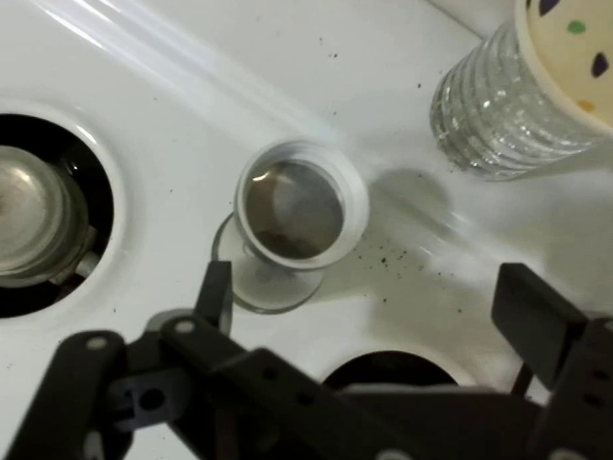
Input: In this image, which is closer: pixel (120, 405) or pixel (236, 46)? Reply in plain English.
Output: Pixel (120, 405) is closer to the camera.
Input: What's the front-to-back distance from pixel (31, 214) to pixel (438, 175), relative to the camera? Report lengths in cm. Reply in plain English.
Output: I'd say 4.7 cm.
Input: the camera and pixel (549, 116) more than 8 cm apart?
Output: yes
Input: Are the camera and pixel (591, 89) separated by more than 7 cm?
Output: yes
